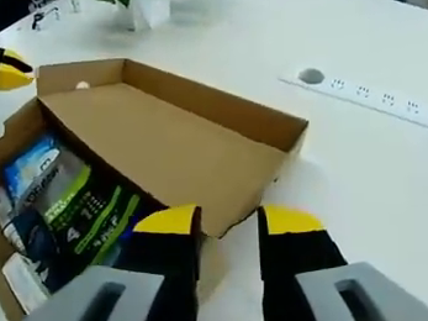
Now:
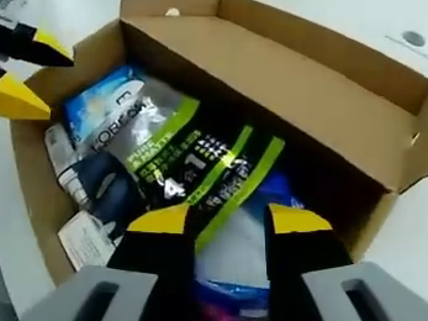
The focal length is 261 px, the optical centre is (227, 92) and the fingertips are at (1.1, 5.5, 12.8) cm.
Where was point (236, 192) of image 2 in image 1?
[109, 237]
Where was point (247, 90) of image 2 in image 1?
[114, 160]
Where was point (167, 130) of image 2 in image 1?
[71, 190]
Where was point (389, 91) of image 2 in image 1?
[266, 136]
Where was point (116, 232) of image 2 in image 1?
[41, 268]
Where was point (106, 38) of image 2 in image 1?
[28, 115]
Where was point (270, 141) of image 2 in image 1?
[131, 197]
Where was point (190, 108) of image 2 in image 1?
[86, 173]
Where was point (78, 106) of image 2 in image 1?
[14, 172]
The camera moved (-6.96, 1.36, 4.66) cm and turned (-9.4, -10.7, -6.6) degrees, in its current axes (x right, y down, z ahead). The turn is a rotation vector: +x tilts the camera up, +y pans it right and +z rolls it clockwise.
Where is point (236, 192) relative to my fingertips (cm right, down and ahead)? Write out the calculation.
Same point in image 1: (109, 237)
Lens distortion: too large to triangulate
Estimated depth ≈ 13.8 cm
Right of the camera ≈ 0.5 cm
Down from the camera ≈ 5.6 cm
Offset = (right, down, depth) − fingertips = (0.5, 5.6, 13.8) − (1.1, 5.5, 12.8) = (-0.6, 0.1, 1.0) cm
Between the fingers? maybe
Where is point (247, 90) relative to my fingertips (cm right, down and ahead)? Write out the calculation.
Same point in image 1: (114, 160)
Lens distortion: too large to triangulate
Estimated depth ≈ 16.3 cm
Right of the camera = (x − centre x) × depth / focal length = (247 − 227) × 16.3 / 261 = 1.2 cm
Down from the camera = (y − centre y) × depth / focal length = (90 − 92) × 16.3 / 261 = -0.1 cm
Offset = (right, down, depth) − fingertips = (1.2, -0.1, 16.3) − (1.1, 5.5, 12.8) = (0.1, -5.6, 3.5) cm
Between the fingers? no
